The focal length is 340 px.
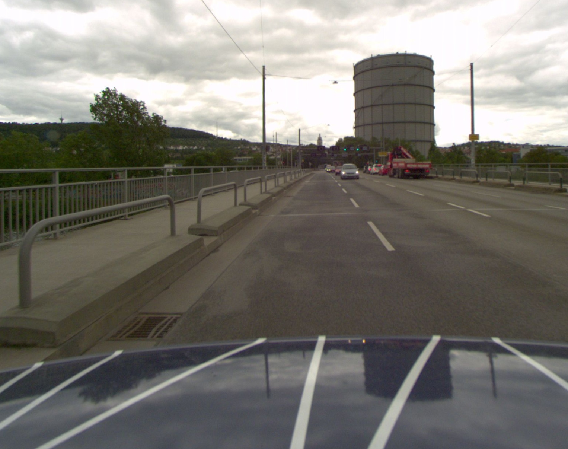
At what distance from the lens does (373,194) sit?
52.6ft

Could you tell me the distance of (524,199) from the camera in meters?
12.9

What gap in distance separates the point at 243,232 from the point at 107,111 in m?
80.6

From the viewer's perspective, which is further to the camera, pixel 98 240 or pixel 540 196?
pixel 540 196

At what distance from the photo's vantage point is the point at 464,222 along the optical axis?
27.3 feet

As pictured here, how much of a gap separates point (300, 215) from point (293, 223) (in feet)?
4.72

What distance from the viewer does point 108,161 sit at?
257 feet

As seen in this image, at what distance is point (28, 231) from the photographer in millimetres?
6505

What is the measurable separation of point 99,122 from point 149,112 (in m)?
10.5

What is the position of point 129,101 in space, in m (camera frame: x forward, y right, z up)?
(74.65, -33.14, 27.00)

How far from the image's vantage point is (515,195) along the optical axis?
14.2m

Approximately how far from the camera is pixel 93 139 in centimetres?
8084

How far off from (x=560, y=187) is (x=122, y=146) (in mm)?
78967

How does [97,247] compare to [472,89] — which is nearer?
[97,247]

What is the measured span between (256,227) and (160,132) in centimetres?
7699

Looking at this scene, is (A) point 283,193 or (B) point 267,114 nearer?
(A) point 283,193

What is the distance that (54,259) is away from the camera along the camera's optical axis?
6202 mm

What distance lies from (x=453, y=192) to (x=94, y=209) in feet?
49.1

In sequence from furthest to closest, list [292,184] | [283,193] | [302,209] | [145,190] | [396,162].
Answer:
[396,162], [292,184], [283,193], [302,209], [145,190]

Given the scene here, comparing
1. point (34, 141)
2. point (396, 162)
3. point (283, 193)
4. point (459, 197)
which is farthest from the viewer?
point (34, 141)

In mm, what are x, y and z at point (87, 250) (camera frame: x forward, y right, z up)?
(6753, -3495, -396)

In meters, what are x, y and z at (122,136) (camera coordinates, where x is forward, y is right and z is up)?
(73.79, -33.60, 18.78)

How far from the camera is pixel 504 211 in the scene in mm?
9748
